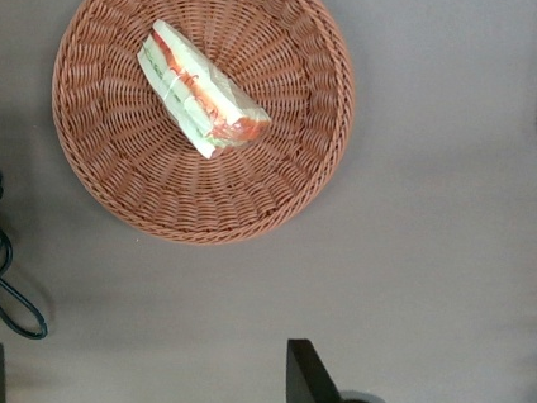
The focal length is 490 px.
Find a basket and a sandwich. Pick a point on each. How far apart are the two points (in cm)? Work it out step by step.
Basket: pixel (100, 160), depth ≈ 52.0 cm
Sandwich: pixel (199, 90), depth ≈ 42.8 cm
Difference in the image plane ≈ 12.4 cm
Depth difference = 52.0 - 42.8 = 9.2 cm
Total distance = √(difference in the image plane² + depth difference²) = √(12.4² + 9.2²) = 15.4 cm
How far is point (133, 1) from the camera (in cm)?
47.9
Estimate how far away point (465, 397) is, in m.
0.62
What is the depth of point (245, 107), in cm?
43.6
